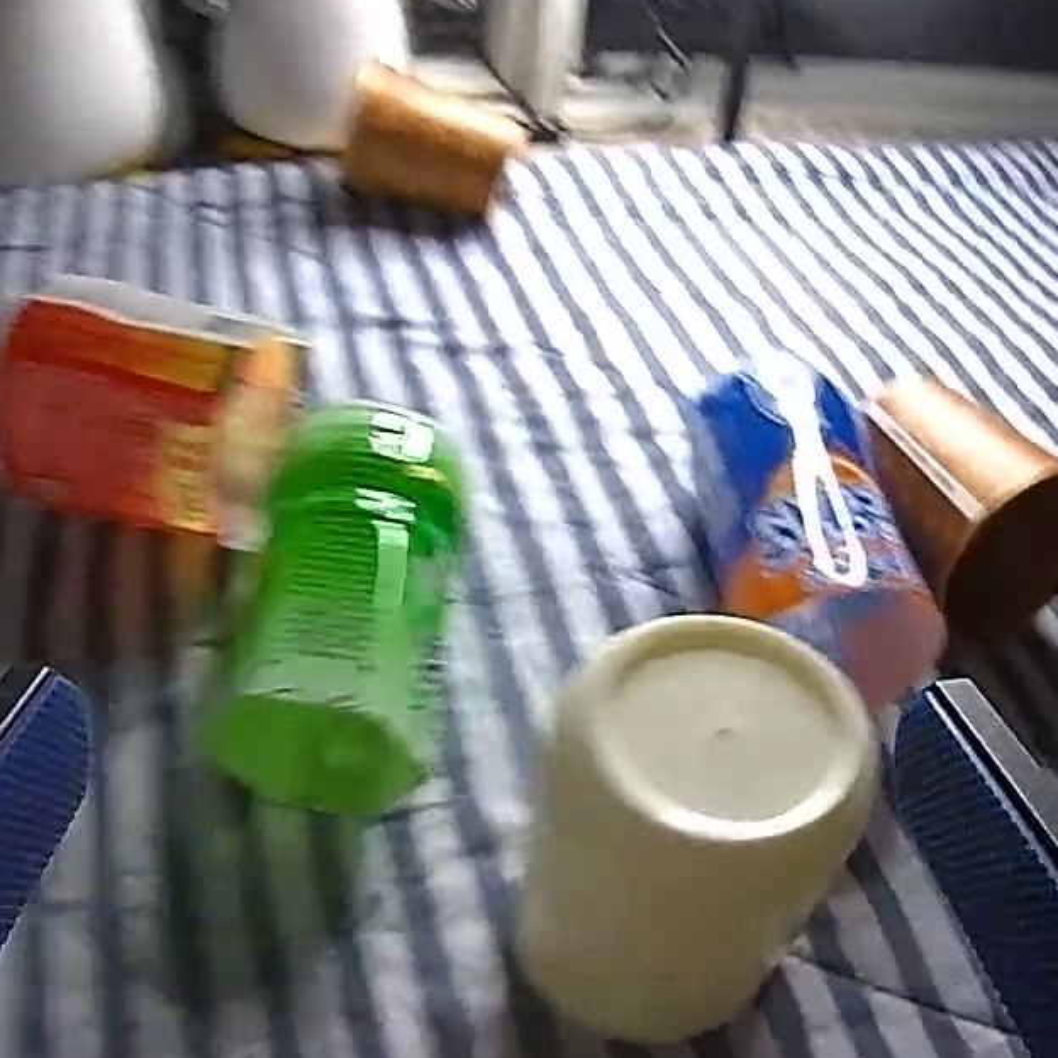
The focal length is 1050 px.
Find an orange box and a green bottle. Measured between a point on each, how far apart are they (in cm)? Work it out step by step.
Orange box: at (144, 411), depth ≈ 31.9 cm
Green bottle: at (322, 718), depth ≈ 25.0 cm
Difference in the image plane ≈ 10.1 cm
Depth difference = 31.9 - 25.0 = 6.9 cm
Straight-line distance = √(difference in the image plane² + depth difference²) = √(10.1² + 6.9²) = 12.2 cm
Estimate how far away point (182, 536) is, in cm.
36.4
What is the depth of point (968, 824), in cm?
9.3
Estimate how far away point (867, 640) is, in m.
0.29
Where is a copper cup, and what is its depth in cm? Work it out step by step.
Pixel: (436, 151)
Opposite edges: (353, 120), (499, 184)
Apparent size = √((499 - 353)² + (184 - 120)²) = 159 px
Real size ≈ 8.3 cm
Depth = focal length × real size / apparent size = 1050 × 8.3 / 159 = 54.8 cm
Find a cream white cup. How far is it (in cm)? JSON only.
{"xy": [709, 757], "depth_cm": 19.9}
